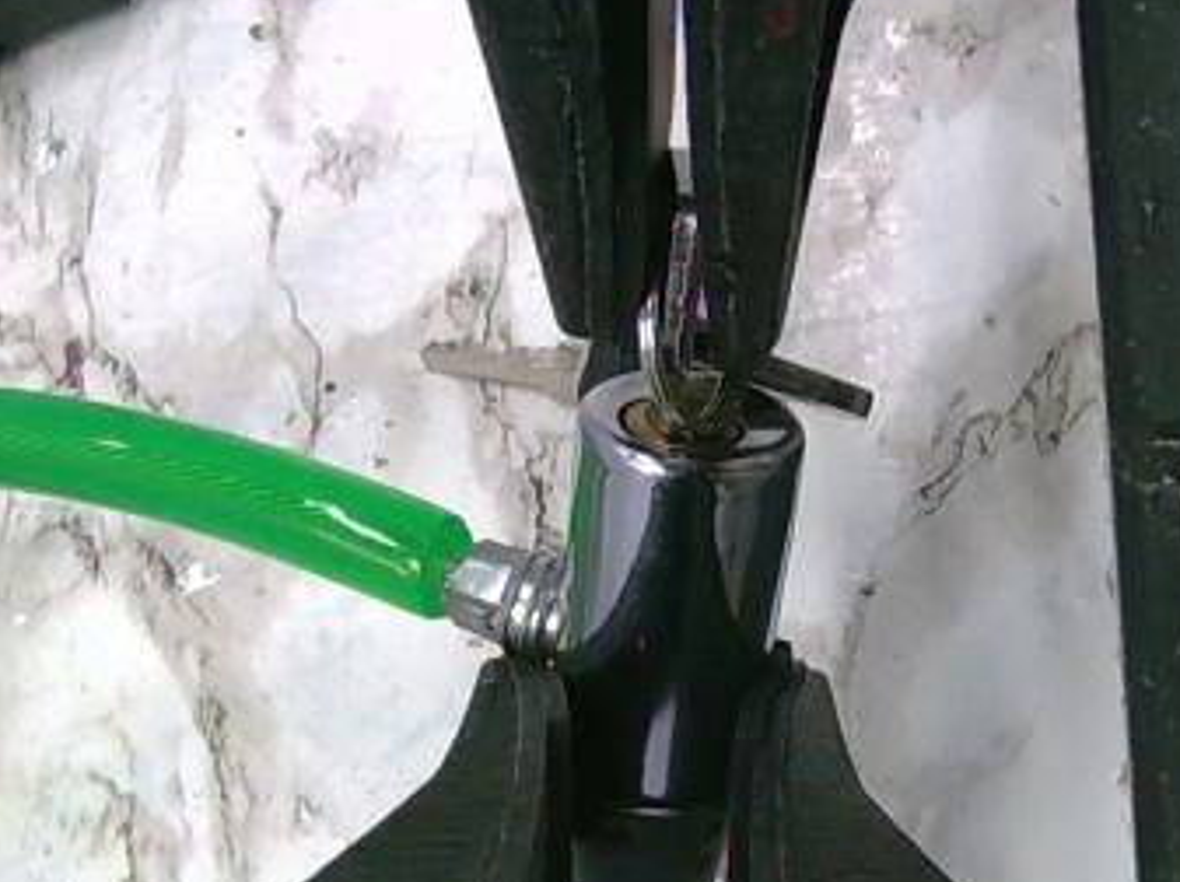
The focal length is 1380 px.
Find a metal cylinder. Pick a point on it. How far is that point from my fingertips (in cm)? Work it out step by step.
Where the fingertips would meet: at (674, 705), depth ≈ 14.9 cm
Metal cylinder: at (681, 523), depth ≈ 12.3 cm
Forward = object depth - fingertip depth = 12.3 - 14.9 = -2.6 cm
Right of the fingertips ≈ 0.2 cm
Down from the fingertips ≈ -2.0 cm
Distance = √(forward² + right² + down²) = √((-2.6)² + 0.2² + (-2.0)²) = 3.3 cm
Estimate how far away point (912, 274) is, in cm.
23.3
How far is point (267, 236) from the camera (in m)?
0.27
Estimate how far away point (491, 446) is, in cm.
25.4
